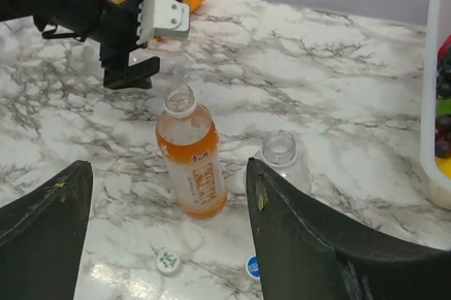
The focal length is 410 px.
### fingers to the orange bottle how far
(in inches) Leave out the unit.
9.2

